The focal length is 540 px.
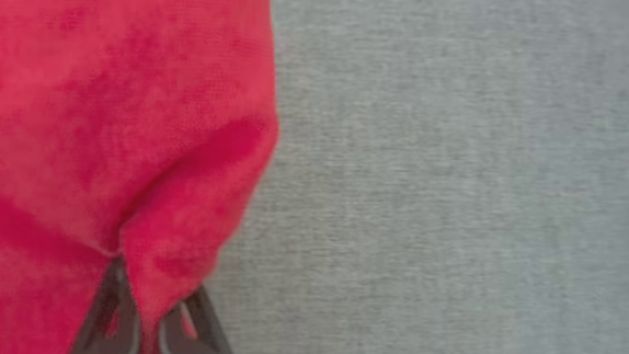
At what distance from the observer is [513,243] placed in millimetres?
164

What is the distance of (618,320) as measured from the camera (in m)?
0.17

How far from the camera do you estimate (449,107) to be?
0.544ft

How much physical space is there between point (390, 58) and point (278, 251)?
6.3 centimetres

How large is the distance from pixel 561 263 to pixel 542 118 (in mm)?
41

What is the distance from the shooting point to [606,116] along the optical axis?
7.24 inches

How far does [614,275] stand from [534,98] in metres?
0.05

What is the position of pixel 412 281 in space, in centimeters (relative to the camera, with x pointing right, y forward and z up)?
(2.5, 15.2, -2.8)

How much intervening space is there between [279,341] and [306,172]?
4.4 centimetres

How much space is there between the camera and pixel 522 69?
0.18 metres

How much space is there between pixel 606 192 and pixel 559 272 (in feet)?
0.09

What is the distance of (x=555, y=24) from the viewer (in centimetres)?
18.5

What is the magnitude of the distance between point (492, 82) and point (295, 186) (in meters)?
0.07

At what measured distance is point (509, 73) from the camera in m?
0.17

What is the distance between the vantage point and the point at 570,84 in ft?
0.60

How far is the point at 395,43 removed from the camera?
16.4cm

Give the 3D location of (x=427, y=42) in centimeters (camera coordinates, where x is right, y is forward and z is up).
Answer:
(3.0, 16.8, 3.8)

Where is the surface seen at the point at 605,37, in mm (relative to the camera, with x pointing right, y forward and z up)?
(84, 190, 41)
